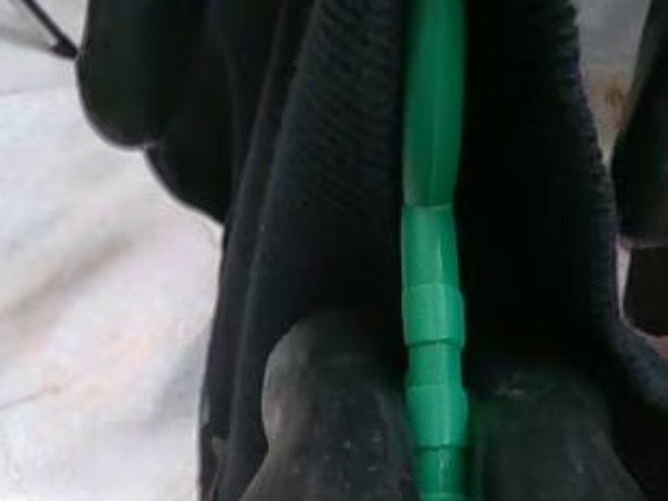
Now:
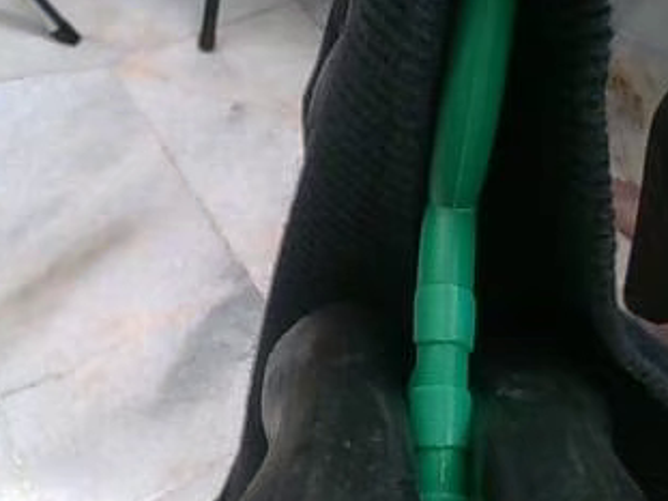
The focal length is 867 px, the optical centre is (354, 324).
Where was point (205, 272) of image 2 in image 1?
[202, 286]
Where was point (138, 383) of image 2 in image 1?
[136, 397]
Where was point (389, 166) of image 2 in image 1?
moved
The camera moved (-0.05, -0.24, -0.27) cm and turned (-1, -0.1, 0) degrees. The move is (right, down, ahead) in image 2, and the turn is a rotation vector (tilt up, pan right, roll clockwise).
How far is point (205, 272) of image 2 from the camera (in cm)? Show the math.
Match in image 1: (202, 286)
Lens distortion: small
Corrected for the turn = (202, 286) rotated by (1, 0.1, 0) degrees = (203, 271)
Disparity in x = 203 - 205 = -2 px, too small to triangulate
Depth by eye ≈ 102.6 cm
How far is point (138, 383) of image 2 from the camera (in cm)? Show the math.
Match in image 1: (136, 397)
Lens distortion: small
Corrected for the turn = (136, 397) rotated by (1, 0.1, 0) degrees = (138, 382)
Disparity in y = 382 - 383 = -1 px, too small to triangulate
Depth by eye ≈ 93.7 cm
